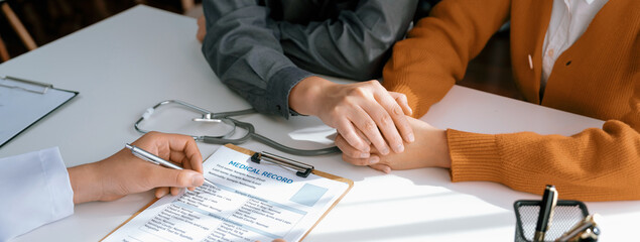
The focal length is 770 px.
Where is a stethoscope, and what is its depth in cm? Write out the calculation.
Position in the image: (232, 124)
Endpoints: (147, 110), (337, 152)
Size in the image = √((337 − 147)² + (152 − 110)²) = 195 px
Real size ≈ 28.1 cm
Depth = focal length × real size / size in the image = 770 × 28.1 / 195 = 111.0 cm
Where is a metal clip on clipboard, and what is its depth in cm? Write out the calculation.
Position in the image: (283, 162)
Endpoints: (251, 155), (312, 170)
Size in the image = √((312 − 251)² + (170 − 155)²) = 63 px
Real size ≈ 8.3 cm
Depth = focal length × real size / size in the image = 770 × 8.3 / 63 = 101.4 cm
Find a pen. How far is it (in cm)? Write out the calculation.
Position in the image: (156, 159)
Endpoints: (124, 145), (216, 186)
Size in the image = √((216 − 124)² + (186 − 145)²) = 101 px
Real size ≈ 12.5 cm
Depth = focal length × real size / size in the image = 770 × 12.5 / 101 = 95.3 cm
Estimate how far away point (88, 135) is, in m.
1.10
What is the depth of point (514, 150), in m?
0.99
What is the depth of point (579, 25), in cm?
117.9
